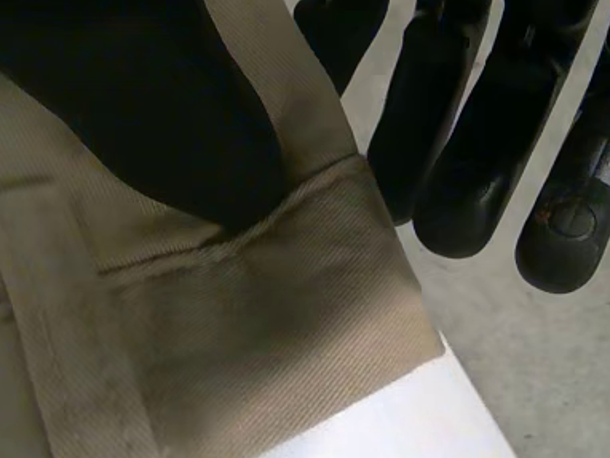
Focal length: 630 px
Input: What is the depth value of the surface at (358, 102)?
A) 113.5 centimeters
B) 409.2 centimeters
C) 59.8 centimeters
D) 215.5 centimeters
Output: C
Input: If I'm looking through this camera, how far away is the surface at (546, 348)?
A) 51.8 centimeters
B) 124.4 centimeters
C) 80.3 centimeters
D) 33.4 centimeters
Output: A
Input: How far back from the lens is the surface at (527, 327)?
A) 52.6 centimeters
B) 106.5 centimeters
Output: A
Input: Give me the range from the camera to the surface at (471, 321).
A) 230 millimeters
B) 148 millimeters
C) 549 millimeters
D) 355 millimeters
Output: C
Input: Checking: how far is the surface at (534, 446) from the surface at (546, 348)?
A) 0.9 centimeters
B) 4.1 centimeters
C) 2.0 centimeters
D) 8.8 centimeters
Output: D
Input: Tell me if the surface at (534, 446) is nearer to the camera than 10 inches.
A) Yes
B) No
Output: B
